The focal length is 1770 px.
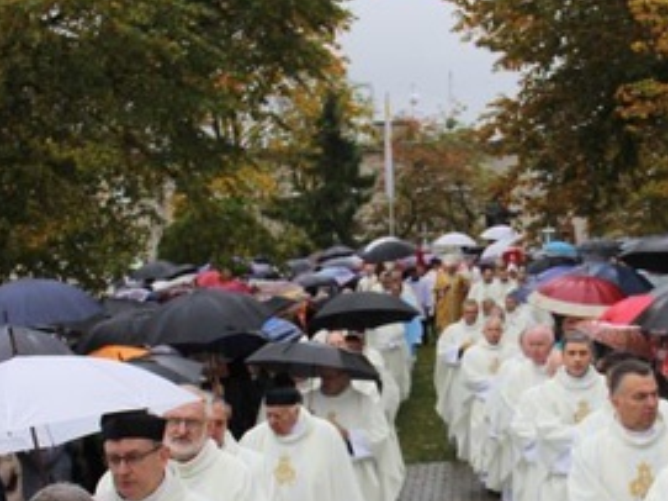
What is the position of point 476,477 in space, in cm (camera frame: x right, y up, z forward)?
(162, -257, 1989)

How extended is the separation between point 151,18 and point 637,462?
1168cm

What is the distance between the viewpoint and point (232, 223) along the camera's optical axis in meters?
24.7

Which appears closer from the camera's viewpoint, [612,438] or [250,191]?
[612,438]

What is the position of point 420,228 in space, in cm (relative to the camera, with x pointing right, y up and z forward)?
(331, 84, 6790)

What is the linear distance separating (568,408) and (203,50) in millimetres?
10920

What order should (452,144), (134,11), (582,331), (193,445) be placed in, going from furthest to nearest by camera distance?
(452,144), (134,11), (582,331), (193,445)

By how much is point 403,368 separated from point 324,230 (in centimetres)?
3588

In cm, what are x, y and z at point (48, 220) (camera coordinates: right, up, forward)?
(-314, 31, 1972)

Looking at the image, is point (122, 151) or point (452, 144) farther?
point (452, 144)

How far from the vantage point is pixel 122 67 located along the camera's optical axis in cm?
2114

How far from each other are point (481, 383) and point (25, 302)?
598 centimetres

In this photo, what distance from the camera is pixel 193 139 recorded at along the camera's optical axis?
23717 millimetres

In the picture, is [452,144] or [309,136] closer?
[309,136]

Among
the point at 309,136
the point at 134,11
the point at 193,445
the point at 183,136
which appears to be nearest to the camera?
the point at 193,445

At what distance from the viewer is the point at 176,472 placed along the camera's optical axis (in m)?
8.14

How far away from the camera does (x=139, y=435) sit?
7.36 metres

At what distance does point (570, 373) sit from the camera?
13121mm

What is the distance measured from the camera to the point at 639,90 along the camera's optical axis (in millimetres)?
19747

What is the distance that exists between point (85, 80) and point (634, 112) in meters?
6.15

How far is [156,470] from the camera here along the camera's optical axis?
24.3ft

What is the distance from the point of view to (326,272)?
3032 cm

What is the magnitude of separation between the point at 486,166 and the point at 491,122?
4396 cm
